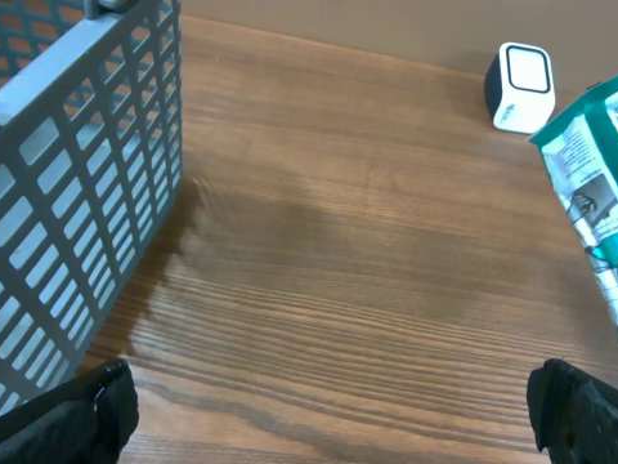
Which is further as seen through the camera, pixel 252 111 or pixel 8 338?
pixel 252 111

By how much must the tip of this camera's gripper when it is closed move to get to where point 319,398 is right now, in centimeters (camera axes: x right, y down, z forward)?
(0.5, 12.0, 29.0)

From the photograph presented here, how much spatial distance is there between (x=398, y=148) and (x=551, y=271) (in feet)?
0.856

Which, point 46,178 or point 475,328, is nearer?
point 46,178

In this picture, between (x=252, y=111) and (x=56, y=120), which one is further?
(x=252, y=111)

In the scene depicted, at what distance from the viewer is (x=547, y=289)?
0.484 meters

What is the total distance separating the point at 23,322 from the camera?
0.265m

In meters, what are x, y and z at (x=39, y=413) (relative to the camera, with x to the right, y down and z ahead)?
(-0.044, 0.029, 0.071)

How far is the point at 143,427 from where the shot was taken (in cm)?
35.8

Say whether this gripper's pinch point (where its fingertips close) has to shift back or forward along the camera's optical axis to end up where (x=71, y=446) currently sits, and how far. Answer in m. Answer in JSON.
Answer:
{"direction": "back", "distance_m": 0.017}

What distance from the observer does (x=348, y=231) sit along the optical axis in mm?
501

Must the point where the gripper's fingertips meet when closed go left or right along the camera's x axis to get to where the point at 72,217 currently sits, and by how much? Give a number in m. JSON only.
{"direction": "left", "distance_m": 0.159}

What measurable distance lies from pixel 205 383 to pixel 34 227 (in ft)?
0.676

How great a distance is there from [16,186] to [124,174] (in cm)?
11.9

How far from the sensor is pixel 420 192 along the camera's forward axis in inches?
21.72

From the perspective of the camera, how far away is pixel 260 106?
614mm

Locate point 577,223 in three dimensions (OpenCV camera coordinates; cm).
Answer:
(23.2, -0.7, 34.3)

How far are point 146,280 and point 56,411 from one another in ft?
1.258

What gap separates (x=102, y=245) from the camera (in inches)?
13.33

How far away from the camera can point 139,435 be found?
13.97 inches

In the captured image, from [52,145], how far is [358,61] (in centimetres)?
58.2

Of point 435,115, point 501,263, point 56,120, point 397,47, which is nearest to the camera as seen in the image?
point 56,120

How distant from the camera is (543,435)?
91mm

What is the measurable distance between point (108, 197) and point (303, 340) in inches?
8.55

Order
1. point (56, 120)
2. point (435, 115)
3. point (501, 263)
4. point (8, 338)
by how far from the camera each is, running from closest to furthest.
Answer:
point (56, 120)
point (8, 338)
point (501, 263)
point (435, 115)

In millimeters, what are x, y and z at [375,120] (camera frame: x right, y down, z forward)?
(101, -168, 626)

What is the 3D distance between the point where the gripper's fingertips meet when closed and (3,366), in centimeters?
25.1
